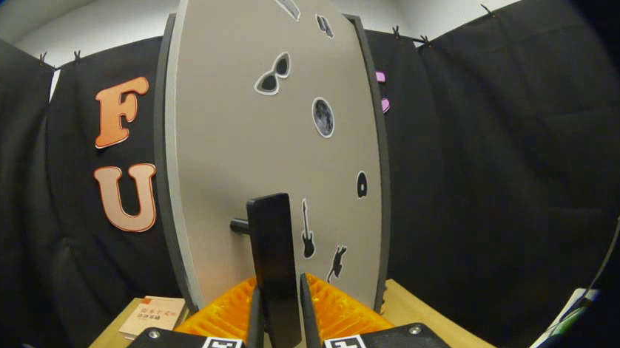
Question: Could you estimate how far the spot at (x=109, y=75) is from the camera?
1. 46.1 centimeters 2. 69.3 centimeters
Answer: 2

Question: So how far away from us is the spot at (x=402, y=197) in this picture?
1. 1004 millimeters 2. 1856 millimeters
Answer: 1

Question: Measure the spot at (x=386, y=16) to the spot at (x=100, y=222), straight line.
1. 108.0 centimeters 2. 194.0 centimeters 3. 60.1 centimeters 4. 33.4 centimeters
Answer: 2

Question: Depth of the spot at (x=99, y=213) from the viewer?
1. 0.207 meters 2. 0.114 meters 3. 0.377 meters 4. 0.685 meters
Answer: 4

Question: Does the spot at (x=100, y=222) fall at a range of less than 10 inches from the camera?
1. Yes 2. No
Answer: 2

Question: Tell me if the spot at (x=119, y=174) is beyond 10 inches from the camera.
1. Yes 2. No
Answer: 1

